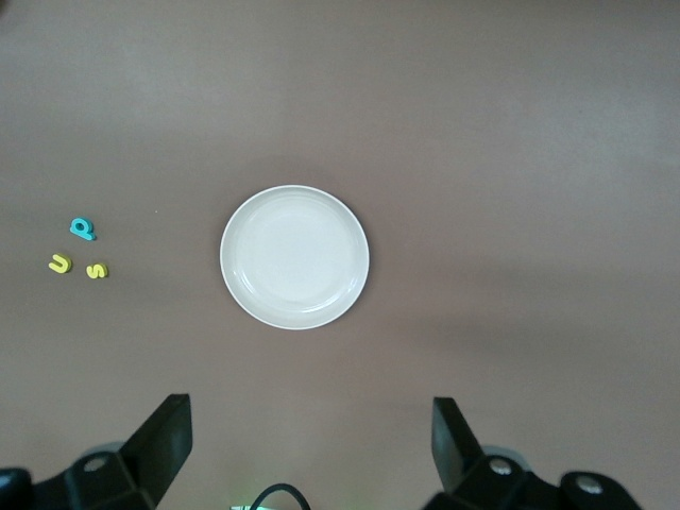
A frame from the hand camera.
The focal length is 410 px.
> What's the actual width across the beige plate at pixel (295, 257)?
Approx. 20.2 centimetres
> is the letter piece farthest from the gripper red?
no, it's blue
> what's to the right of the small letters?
a white plate
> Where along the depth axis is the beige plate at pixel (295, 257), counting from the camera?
Approx. 57.1 centimetres
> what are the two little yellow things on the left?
They're small letter-shaped pieces.
